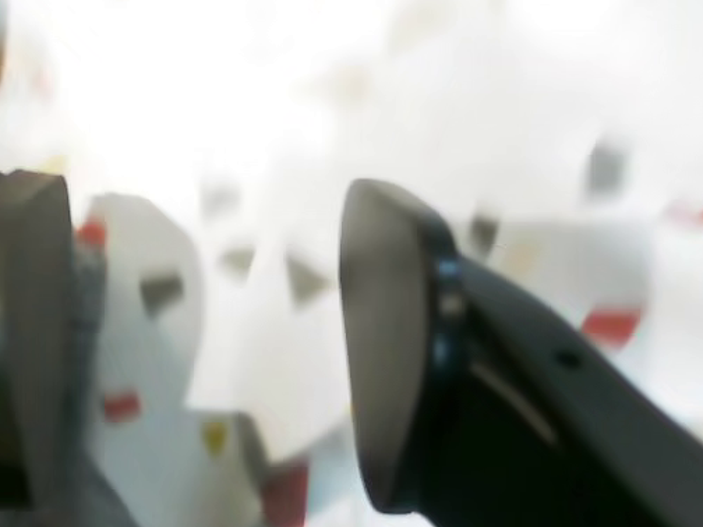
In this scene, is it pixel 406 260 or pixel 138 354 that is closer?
pixel 406 260

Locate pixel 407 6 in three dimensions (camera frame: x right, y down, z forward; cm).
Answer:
(0.8, -4.0, 12.7)

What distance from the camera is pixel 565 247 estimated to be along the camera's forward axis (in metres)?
0.133

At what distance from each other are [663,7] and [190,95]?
0.242 feet

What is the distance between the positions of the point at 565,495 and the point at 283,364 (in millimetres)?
66

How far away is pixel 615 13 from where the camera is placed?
13.0cm

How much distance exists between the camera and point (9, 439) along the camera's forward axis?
0.081m

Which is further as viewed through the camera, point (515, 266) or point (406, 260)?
point (515, 266)

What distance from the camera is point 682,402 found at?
0.137 meters

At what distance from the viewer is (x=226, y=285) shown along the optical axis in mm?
129

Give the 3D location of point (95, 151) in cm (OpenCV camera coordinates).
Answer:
(-4.3, -1.9, 12.5)

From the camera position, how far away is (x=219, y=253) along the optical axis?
5.06 inches

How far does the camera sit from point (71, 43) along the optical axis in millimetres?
123

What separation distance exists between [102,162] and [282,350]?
45 mm

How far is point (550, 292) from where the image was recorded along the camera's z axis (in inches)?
5.26

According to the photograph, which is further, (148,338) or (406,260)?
(148,338)

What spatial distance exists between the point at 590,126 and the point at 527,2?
0.022 metres

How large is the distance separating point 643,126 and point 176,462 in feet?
0.308

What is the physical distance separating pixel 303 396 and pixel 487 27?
6.7 cm

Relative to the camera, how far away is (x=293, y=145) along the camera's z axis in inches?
5.03

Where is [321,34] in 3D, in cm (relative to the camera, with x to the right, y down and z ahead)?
(-0.6, -3.7, 12.7)
